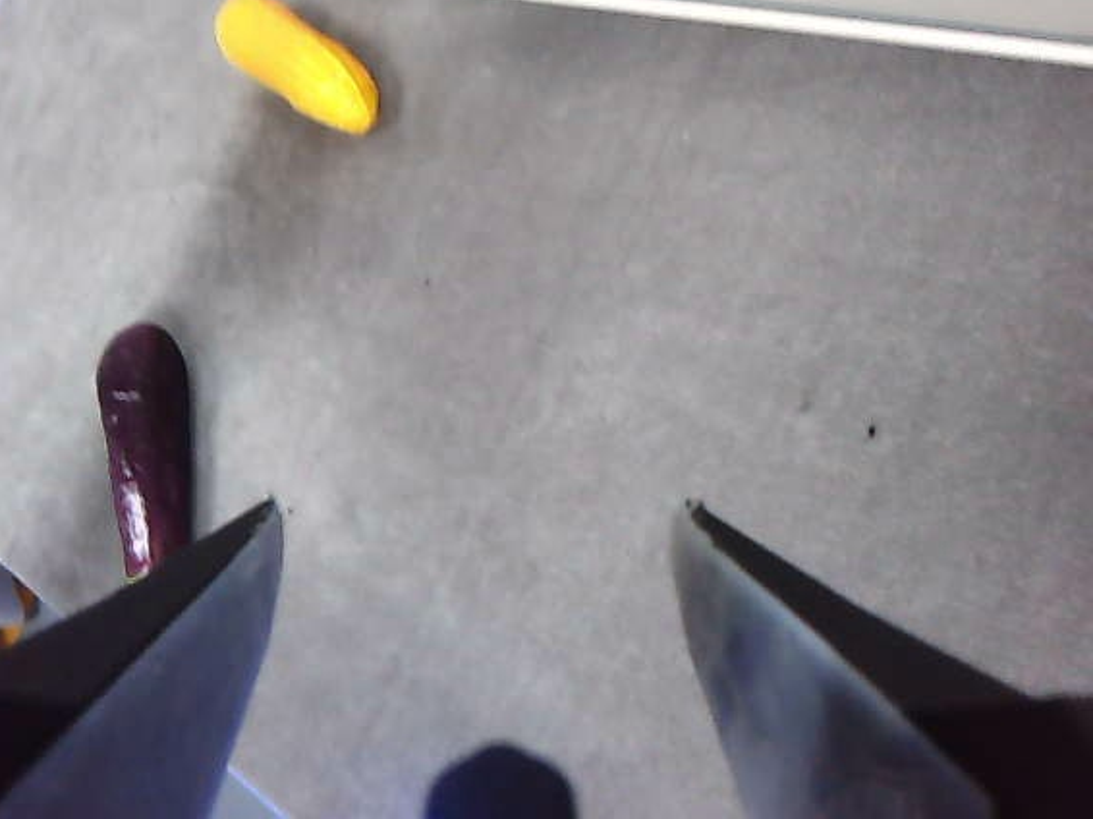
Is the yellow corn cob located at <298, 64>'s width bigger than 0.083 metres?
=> no
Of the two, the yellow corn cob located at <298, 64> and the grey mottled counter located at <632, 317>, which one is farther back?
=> the yellow corn cob
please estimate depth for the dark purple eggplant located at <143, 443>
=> about 0.457 metres
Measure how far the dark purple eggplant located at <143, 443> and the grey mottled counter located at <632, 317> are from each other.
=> about 0.265 metres
